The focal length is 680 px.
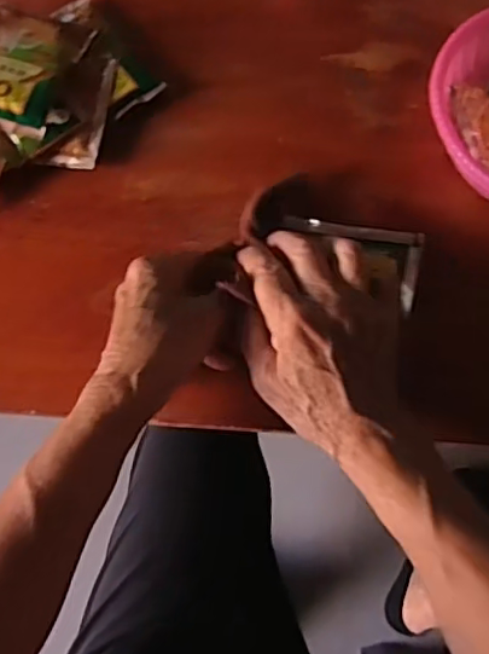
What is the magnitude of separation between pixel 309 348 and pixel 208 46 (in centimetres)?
27.3

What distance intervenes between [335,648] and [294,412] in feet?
1.97

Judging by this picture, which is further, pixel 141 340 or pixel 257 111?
pixel 257 111

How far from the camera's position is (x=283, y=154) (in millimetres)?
475

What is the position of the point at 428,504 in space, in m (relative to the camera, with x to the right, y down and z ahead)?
(0.091, 0.086, 0.340)

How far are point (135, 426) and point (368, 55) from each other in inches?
12.77

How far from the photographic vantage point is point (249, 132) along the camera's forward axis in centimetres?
48.1

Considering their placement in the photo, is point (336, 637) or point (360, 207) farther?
point (336, 637)

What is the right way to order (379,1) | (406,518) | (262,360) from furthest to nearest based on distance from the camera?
(379,1)
(262,360)
(406,518)

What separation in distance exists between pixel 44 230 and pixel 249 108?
0.17m

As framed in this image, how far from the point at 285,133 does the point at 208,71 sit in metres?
0.08

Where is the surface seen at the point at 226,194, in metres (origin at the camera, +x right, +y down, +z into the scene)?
(-0.012, -0.094, 0.473)

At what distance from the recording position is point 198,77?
495 mm

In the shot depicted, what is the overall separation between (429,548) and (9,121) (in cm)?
36.9

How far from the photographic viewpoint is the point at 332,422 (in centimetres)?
36.1

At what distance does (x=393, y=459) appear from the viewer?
1.150 ft

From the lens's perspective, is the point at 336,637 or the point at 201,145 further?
the point at 336,637

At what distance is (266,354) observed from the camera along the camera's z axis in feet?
1.25

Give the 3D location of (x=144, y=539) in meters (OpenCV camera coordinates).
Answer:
(-0.071, 0.153, 0.537)

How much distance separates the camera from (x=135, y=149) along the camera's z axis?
48.2cm

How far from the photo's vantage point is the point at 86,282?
18.05 inches

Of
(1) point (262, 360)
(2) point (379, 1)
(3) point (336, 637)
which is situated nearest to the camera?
(1) point (262, 360)

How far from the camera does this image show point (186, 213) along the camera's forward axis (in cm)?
47.2
